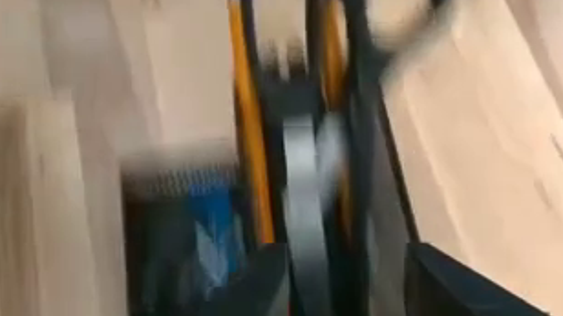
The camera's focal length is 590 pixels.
The scene depth at the surface at (423, 181) is 30.8 cm.
The distance from the camera to the surface at (428, 231) is 29.2 cm.
Of the surface at (456, 41) and the surface at (518, 200), the more distant from the viewpoint is the surface at (456, 41).
The surface at (428, 231) and the surface at (423, 181) sit about 2.8 cm from each other.
